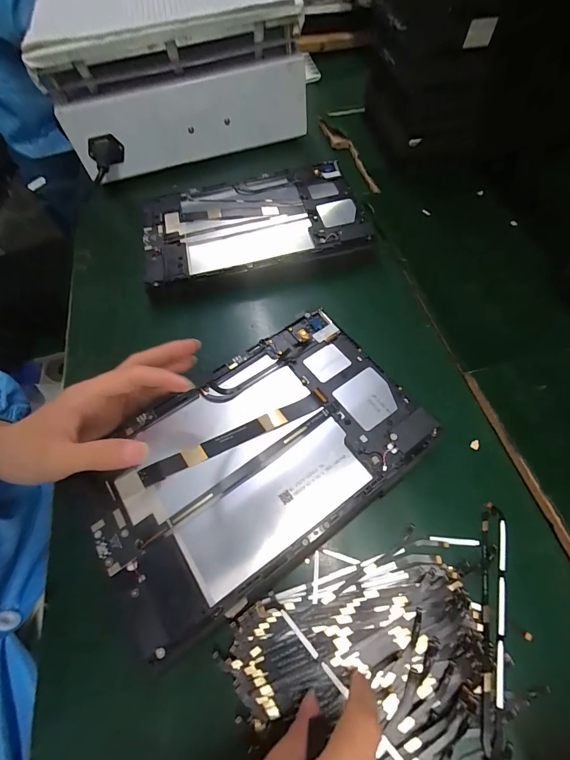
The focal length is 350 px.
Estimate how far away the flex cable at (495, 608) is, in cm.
22.6
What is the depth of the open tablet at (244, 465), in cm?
25.7
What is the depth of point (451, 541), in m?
0.239
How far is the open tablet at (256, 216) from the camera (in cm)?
39.2
